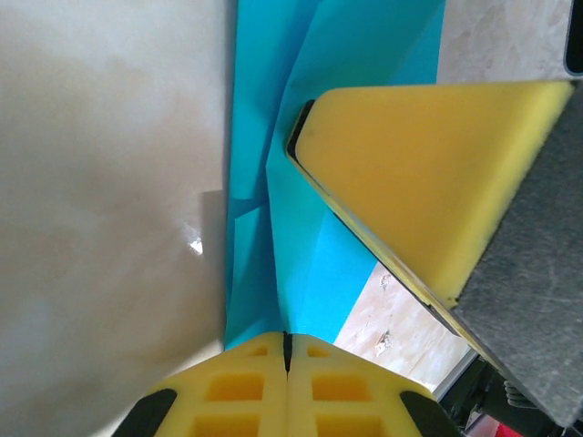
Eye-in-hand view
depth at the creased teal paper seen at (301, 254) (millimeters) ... 103
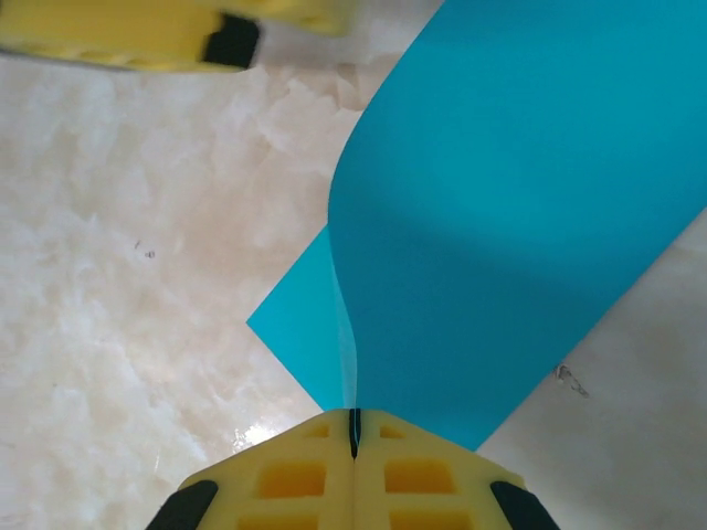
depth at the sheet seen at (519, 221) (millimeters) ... 147
